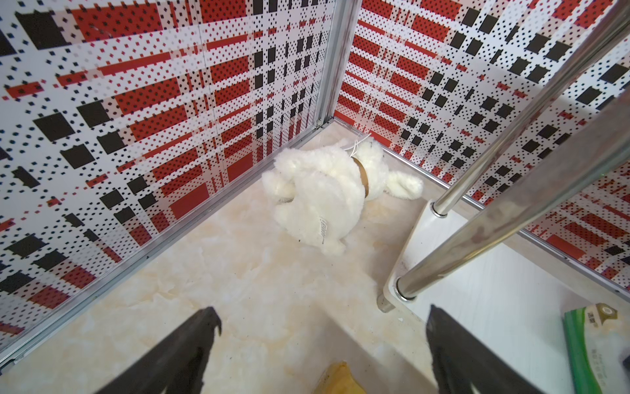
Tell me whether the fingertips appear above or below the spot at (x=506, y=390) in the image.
above

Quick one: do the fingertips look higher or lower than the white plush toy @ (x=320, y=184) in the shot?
lower

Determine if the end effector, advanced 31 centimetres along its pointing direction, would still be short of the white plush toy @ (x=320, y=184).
no

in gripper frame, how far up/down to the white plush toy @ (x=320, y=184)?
down by 3.2 centimetres

